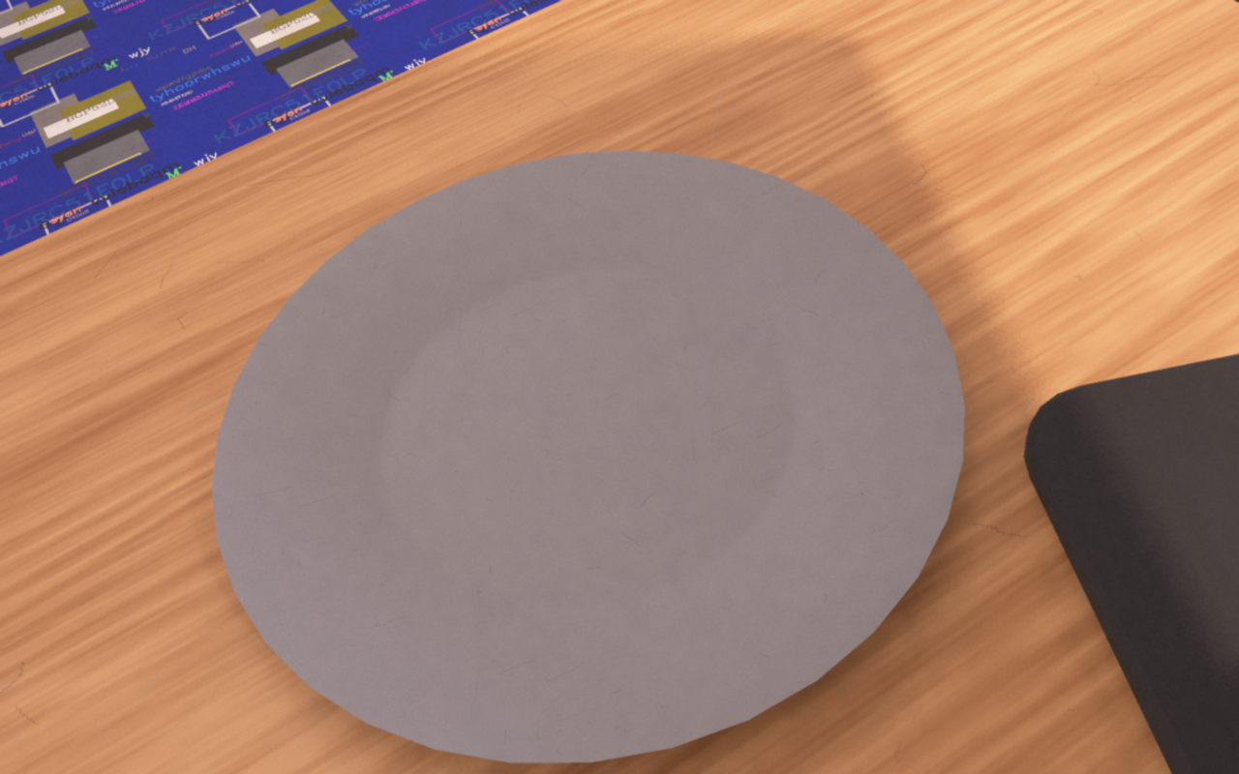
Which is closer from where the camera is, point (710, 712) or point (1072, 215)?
point (710, 712)

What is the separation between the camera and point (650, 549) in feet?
1.101

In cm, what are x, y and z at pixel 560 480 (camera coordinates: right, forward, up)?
(-1.9, 35.5, -3.0)

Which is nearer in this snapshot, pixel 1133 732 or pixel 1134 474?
pixel 1133 732

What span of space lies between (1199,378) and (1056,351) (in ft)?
0.143

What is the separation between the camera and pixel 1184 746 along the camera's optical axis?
276 mm

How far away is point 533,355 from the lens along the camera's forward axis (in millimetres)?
389

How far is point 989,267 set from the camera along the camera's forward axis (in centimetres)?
39.5

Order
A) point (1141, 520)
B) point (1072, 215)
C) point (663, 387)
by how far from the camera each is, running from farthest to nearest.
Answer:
point (1072, 215)
point (663, 387)
point (1141, 520)

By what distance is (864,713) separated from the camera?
301mm

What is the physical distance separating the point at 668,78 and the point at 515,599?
255 millimetres

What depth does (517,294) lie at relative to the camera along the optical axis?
408mm

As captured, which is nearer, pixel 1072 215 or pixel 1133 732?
pixel 1133 732

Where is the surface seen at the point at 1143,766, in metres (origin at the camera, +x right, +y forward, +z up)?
(0.134, 0.284, -0.097)

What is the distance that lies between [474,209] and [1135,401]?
240 millimetres

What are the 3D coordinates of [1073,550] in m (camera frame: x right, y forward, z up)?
(0.128, 0.315, -0.046)

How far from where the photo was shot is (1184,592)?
0.987 feet

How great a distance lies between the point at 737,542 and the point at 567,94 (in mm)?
239

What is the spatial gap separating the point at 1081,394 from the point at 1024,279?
60 millimetres

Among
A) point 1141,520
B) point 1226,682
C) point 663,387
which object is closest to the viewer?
point 1226,682

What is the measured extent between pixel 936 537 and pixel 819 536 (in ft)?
0.108

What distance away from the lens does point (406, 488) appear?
36.0 cm

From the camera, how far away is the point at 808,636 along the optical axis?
30.0 cm
